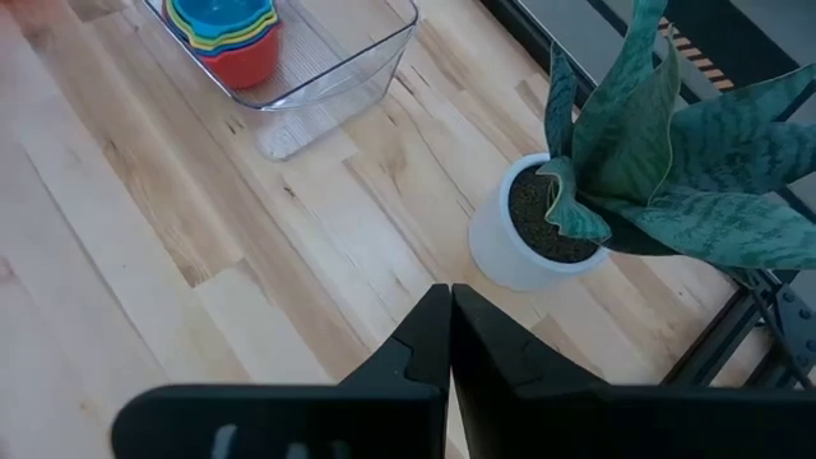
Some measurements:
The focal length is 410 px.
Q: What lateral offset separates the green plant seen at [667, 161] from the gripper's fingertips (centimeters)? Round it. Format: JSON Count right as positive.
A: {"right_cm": 10}
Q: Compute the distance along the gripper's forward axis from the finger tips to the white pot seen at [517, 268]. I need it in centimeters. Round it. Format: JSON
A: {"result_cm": 19}
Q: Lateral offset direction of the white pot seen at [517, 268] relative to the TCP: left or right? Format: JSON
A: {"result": "right"}
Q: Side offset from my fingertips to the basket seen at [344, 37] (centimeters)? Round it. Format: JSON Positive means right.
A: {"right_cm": -8}
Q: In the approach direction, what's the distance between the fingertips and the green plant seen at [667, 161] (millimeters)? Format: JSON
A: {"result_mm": 86}
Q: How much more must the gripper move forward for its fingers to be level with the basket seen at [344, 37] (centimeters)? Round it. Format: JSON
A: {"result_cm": 36}
